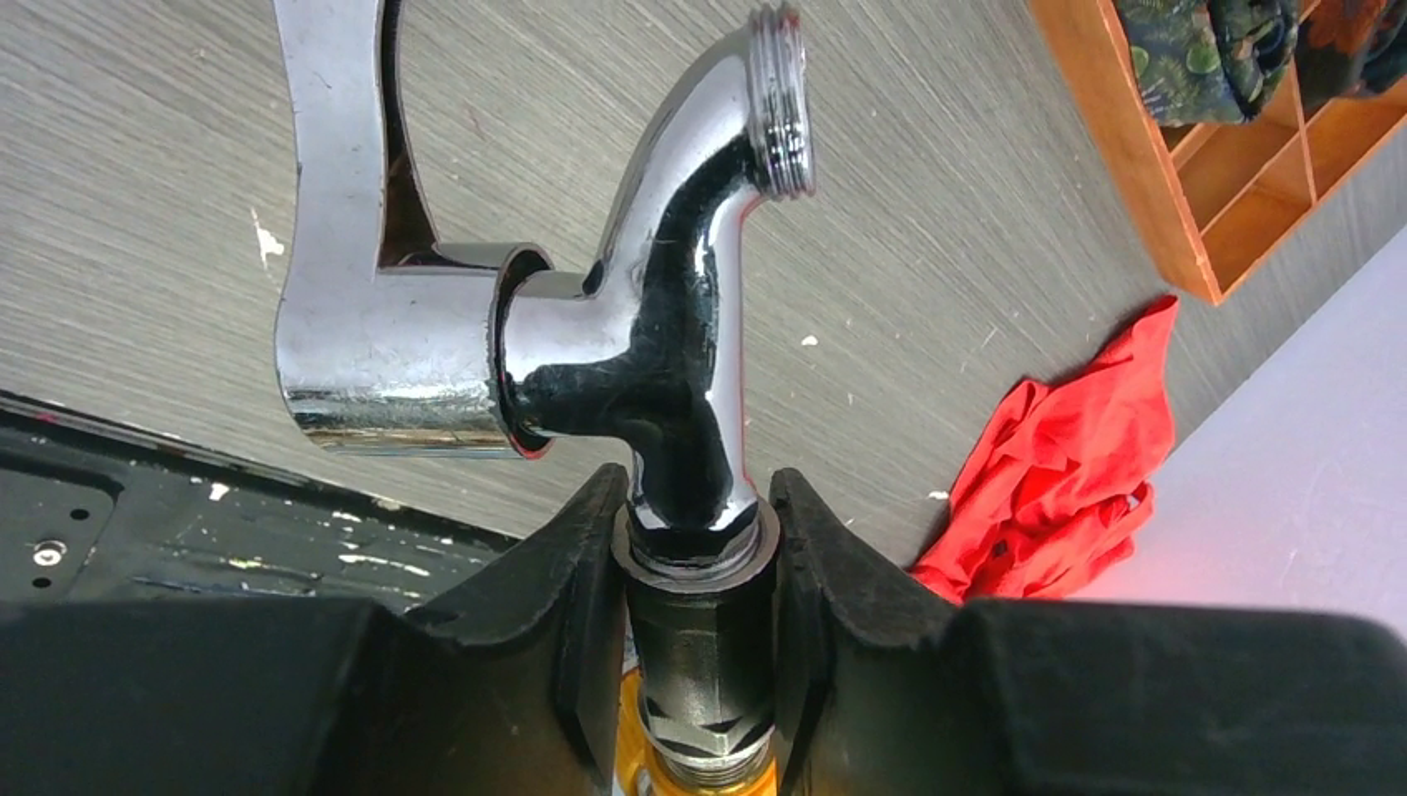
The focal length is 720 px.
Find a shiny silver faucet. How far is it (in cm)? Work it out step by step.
Position in the image: (462, 352)
Edges: (282, 388), (742, 394)
Size in pixels = sqrt((742 - 282)^2 + (394 - 388)^2) = 460 px
Physical size: about 5.6 cm
Distance from the camera = focal length * physical size / size in pixels = 720 * 5.6 / 460 = 8.8 cm
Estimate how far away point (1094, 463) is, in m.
0.610
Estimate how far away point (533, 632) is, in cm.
6.9
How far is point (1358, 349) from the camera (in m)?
0.671
